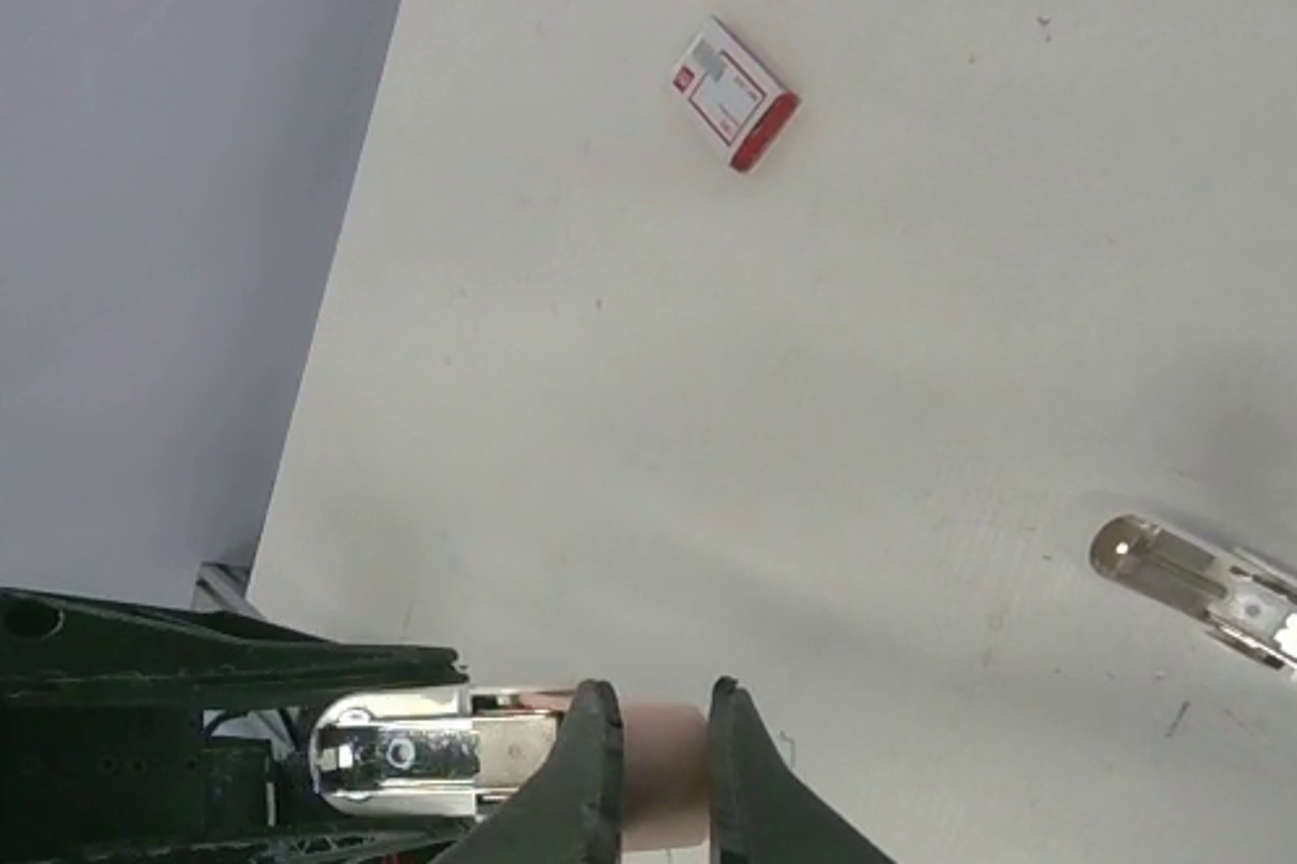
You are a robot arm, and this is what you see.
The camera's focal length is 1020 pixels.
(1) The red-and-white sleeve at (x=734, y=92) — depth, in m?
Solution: Its depth is about 0.45 metres.
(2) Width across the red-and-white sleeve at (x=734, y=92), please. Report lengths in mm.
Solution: It's about 37 millimetres across.
